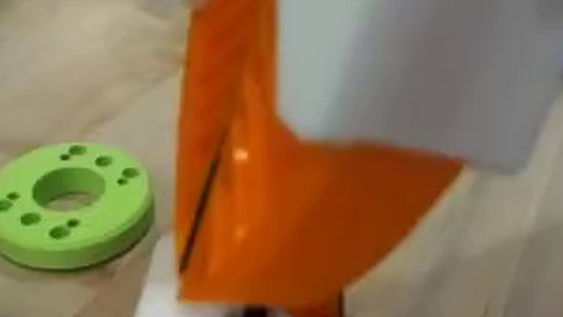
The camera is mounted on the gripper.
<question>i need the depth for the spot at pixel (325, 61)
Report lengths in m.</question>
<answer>0.09 m.</answer>
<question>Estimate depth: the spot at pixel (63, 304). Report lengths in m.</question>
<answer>0.35 m.</answer>
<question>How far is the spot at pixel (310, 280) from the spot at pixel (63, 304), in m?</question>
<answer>0.27 m.</answer>
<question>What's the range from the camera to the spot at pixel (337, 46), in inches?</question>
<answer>3 in.</answer>
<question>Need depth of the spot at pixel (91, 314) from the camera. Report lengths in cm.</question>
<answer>35 cm.</answer>
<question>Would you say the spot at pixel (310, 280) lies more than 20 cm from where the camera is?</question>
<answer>No.</answer>
